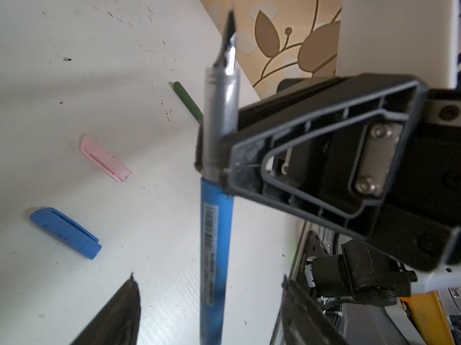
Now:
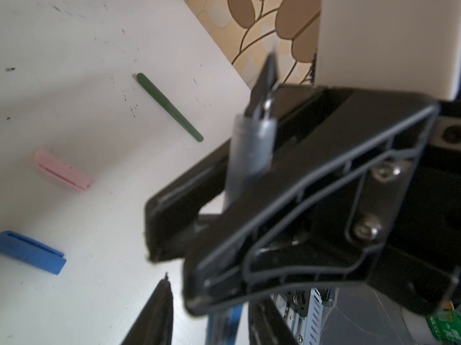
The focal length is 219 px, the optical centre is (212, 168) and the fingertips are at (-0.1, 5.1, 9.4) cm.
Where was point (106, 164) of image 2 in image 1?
[141, 160]
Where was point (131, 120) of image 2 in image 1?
[165, 123]
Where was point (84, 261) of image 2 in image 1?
[115, 250]
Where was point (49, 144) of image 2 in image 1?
[94, 132]
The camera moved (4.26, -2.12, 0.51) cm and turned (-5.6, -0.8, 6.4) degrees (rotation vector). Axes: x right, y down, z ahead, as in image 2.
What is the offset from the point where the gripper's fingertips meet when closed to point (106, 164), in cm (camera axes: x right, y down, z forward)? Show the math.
In image 1: (141, 160)
Lens distortion: small
Corrected for the turn = (141, 160) rotated by (5.6, 0.8, -6.4) degrees = (142, 146)
Shift in x = 142 − 106 = 36 px
Pixels from centre = 142 − 212 = -70 px
Depth = (focal length × move right − pixels from centre × move ahead) / shift = (219 × 4.26 − (-70) × 0.51) / 36 = (932.94 − (-35.7)) / 36 = 968.64 / 36 = 26.9 cm
Right of the camera = (x − centre x) × depth / focal length = (106 − 212) × 26.9 / 219 = -13.0 cm
Down from the camera = (y − centre y) × depth / focal length = (164 − 168) × 26.9 / 219 = -0.5 cm
From the fingertips = (right, down, depth) − fingertips = (-13.0, -0.5, 26.9) − (-0.1, 5.1, 9.4) = (-12.9, -5.6, 17.5) cm
Between the fingers? no
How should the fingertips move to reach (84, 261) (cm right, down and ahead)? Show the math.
In image 1: (115, 250)
Lens distortion: small
Corrected for the turn = (115, 250) rotated by (5.6, 0.8, -6.4) degrees = (130, 236)
Shift in x = 130 − 84 = 46 px
Pixels from centre = 130 − 212 = -82 px
Depth = (focal length × move right − pixels from centre × move ahead) / shift = (219 × 4.26 − (-82) × 0.51) / 46 = (932.94 − (-41.82)) / 46 = 974.76 / 46 = 21.2 cm
Right of the camera ≈ -12.5 cm
Down from the camera ≈ 8.5 cm
From the fingertips = (right, down, depth) − fingertips = (-12.5, 8.5, 21.2) − (-0.1, 5.1, 9.4) = (-12.4, 3.4, 11.8) cm
Between the fingers? no
